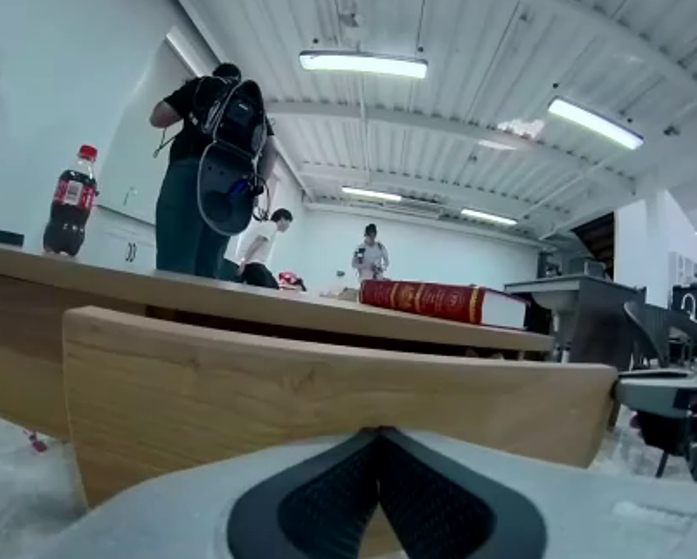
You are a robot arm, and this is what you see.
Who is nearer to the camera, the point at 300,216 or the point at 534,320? The point at 534,320
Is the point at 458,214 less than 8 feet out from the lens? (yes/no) No
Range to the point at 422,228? Approximately 17.3 feet
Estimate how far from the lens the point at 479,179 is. Approximately 14.0 feet
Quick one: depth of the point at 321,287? Approximately 18.1 feet
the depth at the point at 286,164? Approximately 16.1 feet
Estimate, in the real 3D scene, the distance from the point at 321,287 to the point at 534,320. Approximately 14.2 feet
